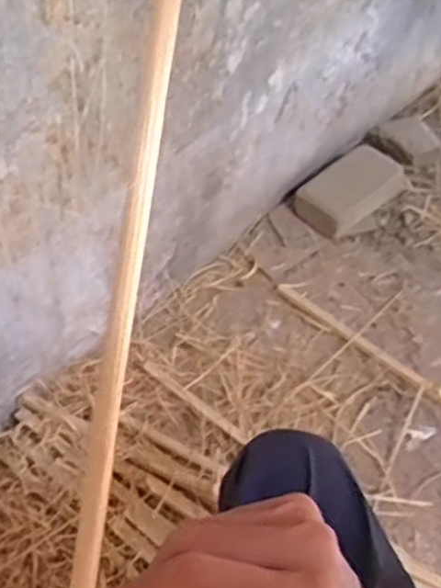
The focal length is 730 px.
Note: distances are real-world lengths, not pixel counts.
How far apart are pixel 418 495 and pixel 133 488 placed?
408 millimetres

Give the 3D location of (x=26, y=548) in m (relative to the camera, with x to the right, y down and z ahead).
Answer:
(-0.259, 0.339, 0.943)

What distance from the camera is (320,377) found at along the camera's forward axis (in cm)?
116.7

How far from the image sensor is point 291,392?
113.8cm

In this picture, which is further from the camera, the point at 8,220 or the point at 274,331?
the point at 274,331

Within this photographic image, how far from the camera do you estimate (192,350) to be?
115.7cm

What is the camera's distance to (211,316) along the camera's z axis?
1225mm

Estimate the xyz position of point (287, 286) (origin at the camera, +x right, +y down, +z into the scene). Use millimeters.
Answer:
(111, -14, 1285)

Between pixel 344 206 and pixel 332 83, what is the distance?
226 mm

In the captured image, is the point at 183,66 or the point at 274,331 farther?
the point at 274,331

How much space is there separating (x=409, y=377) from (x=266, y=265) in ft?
0.988

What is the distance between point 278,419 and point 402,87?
0.772 metres

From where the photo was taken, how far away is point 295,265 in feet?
4.293

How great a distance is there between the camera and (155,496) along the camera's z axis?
1006mm

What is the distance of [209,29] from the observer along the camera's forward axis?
2.921 ft

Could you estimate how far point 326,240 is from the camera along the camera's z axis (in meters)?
1.334

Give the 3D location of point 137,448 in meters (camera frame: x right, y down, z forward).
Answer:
(-0.120, 0.218, 1.021)

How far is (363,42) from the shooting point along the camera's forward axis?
1.259 meters

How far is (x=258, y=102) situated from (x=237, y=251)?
0.302m

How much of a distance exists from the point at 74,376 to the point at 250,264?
388mm
